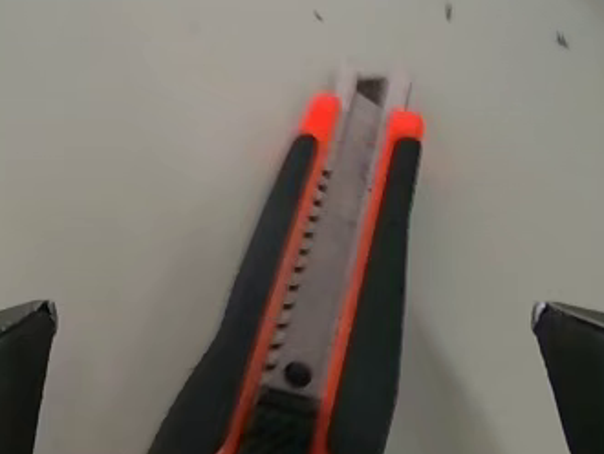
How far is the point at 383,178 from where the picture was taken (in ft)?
0.510

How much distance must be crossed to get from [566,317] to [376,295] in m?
0.043

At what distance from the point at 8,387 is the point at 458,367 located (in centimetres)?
8.7

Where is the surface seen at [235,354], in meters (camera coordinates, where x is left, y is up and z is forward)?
(0.012, -0.022, 0.124)

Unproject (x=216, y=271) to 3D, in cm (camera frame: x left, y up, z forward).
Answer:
(1.8, -0.9, 14.7)

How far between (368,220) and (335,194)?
0.010 m

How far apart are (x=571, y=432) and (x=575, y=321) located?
15mm

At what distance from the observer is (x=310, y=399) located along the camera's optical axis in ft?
0.391

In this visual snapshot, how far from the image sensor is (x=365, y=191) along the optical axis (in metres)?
0.156

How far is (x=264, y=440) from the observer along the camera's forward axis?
0.113 meters

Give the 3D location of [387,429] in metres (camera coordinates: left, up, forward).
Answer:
(-0.014, -0.034, 0.119)

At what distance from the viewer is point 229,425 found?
0.114 meters

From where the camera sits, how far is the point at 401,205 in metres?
0.151

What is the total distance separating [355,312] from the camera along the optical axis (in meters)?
0.132

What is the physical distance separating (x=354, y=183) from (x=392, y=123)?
0.76 inches

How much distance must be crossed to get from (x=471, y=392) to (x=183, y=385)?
53 mm

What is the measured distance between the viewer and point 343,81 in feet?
0.618

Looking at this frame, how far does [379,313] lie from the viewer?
13.3 centimetres
